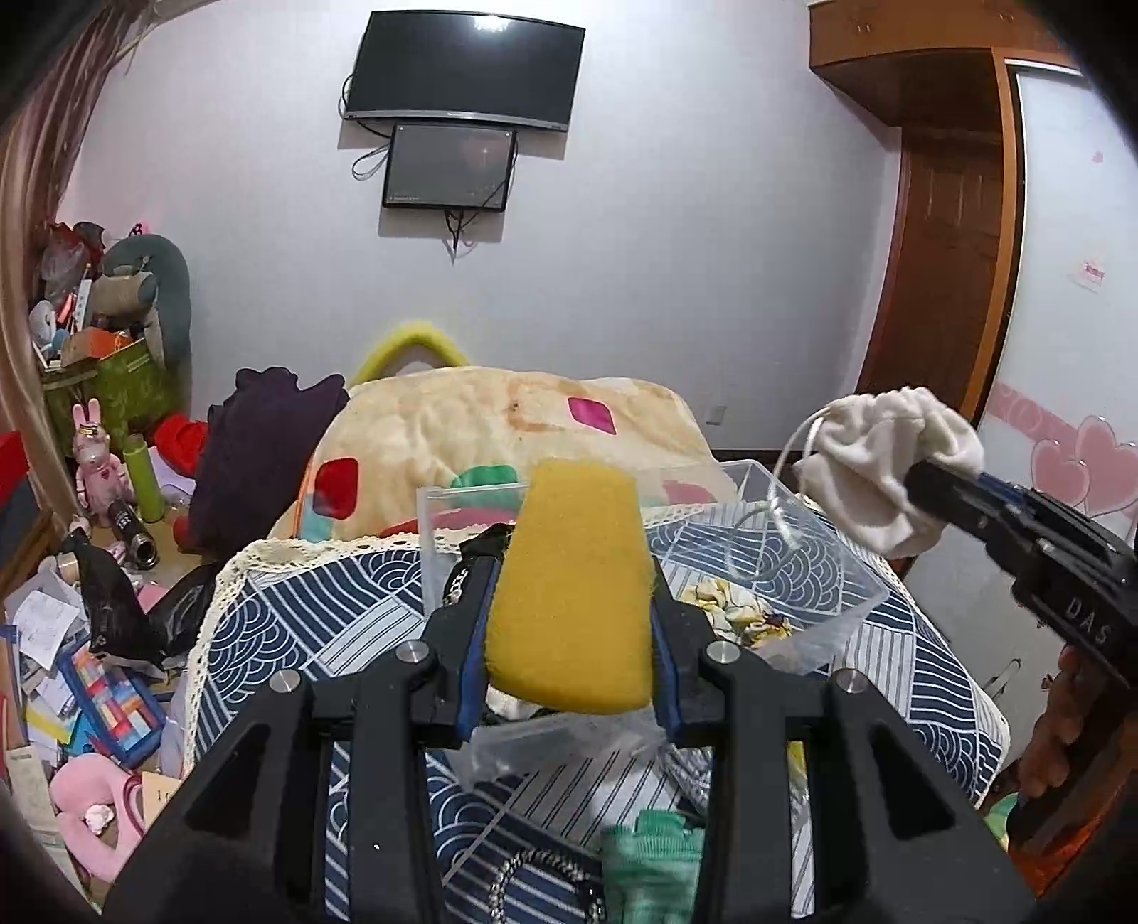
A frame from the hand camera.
the thick yellow foam sponge block at 571,591 width ... 0.037 m
3D distance between the thick yellow foam sponge block at 571,591 and the blue-and-white patterned bedspread at 299,626 ... 0.240 m
farther from viewpoint the thick yellow foam sponge block at 571,591 vs the blue-and-white patterned bedspread at 299,626 ... the blue-and-white patterned bedspread
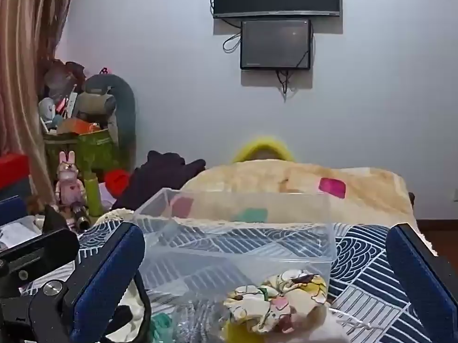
the smaller screen at 275,44 width ... 0.401 m
3D distance between the floral cloth at 275,300 and the folded cream blanket at 295,178 ... 0.713 m
farther from viewpoint the smaller screen at 275,44 vs the folded cream blanket at 295,178 ... the smaller screen
